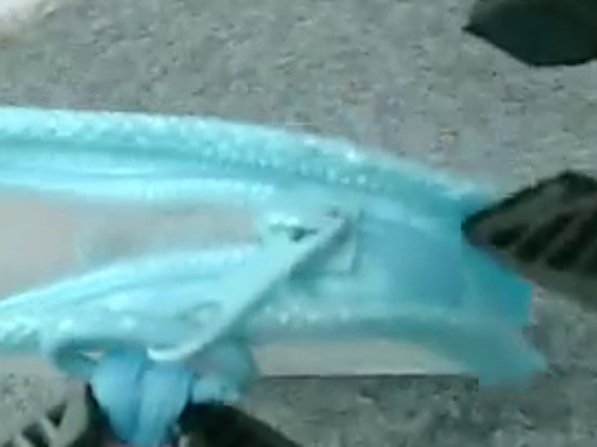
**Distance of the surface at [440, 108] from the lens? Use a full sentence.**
The depth at the surface at [440, 108] is 37.9 cm.

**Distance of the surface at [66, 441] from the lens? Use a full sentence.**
The depth at the surface at [66, 441] is 10.2 cm.

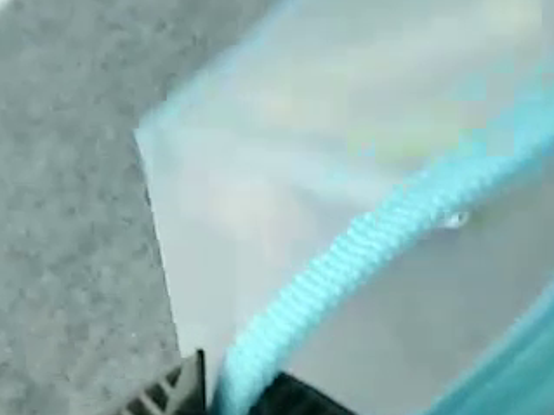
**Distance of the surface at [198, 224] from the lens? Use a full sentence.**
The depth at the surface at [198, 224] is 28.2 cm.

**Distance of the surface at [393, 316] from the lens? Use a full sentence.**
The depth at the surface at [393, 316] is 23.4 cm.

